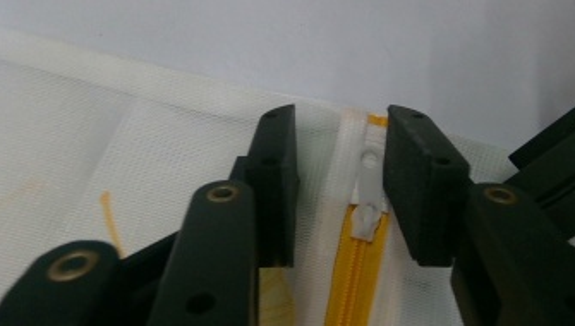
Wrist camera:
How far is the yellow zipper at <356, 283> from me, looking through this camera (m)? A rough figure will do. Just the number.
0.10
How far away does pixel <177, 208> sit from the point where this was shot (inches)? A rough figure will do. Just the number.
4
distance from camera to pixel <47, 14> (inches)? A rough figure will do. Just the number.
5
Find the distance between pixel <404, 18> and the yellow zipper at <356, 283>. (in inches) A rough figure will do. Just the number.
4
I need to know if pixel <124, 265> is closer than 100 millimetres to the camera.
yes
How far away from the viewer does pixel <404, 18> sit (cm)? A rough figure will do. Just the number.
13
